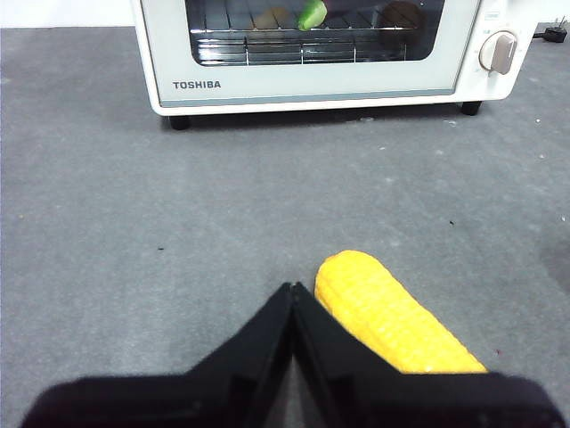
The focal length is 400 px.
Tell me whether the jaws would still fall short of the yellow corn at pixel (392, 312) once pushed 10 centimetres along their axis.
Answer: no
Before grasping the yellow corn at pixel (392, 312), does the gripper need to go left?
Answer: no
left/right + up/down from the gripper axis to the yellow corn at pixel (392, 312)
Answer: 4.8 centimetres right and 4.2 centimetres down
